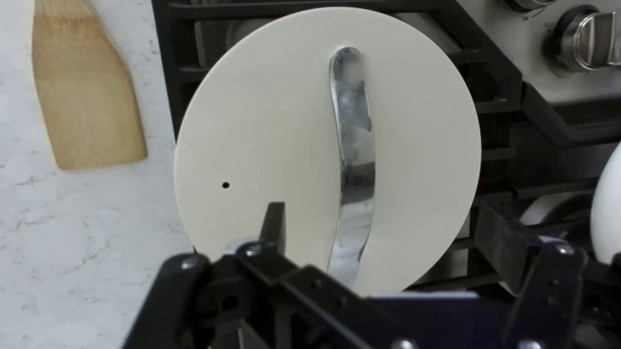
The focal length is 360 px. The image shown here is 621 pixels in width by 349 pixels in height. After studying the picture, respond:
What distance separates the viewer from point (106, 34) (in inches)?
9.35

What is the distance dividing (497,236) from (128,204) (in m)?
0.251

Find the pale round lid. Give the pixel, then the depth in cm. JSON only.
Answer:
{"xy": [272, 121], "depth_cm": 20.8}

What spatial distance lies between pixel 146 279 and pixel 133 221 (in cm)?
5.1

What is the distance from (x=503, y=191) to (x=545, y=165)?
0.174 feet

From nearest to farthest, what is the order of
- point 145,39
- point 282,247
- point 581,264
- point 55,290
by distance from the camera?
point 581,264
point 282,247
point 145,39
point 55,290

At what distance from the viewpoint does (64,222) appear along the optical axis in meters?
0.266

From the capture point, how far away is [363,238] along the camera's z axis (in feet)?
0.707

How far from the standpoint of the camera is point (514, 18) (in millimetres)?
280

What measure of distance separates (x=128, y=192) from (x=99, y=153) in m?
0.035

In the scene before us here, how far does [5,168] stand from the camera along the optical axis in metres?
0.250

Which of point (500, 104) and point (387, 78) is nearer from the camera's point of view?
point (387, 78)

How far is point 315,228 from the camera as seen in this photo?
9.22 inches

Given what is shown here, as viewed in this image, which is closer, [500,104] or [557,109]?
[500,104]

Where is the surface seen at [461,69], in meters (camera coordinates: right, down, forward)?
(0.106, -0.077, 0.255)

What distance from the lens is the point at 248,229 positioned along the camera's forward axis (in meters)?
0.226

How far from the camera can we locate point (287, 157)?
0.711 ft

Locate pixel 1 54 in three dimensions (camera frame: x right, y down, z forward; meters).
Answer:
(-0.202, -0.079, 0.231)
